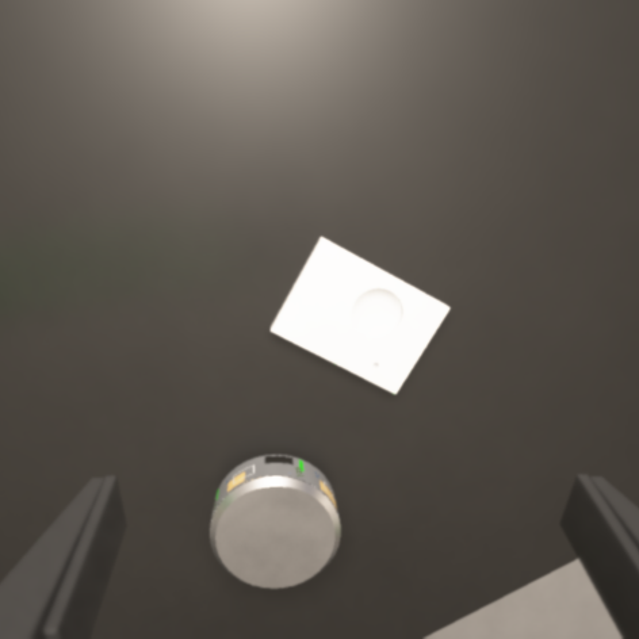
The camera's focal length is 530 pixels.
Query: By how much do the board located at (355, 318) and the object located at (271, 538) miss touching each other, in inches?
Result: 2.8
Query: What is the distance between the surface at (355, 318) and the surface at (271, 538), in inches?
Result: 5.9
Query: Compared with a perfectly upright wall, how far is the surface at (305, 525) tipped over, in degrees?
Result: 90
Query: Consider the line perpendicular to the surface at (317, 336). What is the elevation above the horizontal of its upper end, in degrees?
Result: 90
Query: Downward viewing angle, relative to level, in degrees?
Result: 73
